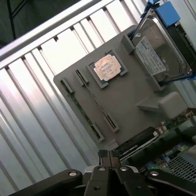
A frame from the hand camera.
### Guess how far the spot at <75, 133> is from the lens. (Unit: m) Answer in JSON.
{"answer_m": 0.371}

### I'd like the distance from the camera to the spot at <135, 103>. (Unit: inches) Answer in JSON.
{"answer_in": 14.3}

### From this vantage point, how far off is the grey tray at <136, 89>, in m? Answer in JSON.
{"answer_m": 0.364}

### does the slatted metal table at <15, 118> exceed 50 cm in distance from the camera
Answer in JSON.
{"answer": false}

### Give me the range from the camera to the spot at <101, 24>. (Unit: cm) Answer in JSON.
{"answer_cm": 37.4}

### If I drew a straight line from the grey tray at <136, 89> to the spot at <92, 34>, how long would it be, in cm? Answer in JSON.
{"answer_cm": 14.9}

